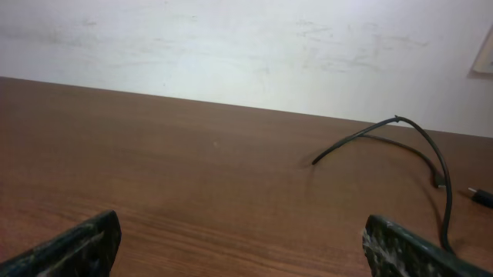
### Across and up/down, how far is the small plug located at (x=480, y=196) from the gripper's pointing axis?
Right by 13.6in, down by 6.3in.

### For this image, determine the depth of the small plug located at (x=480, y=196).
14.4in.

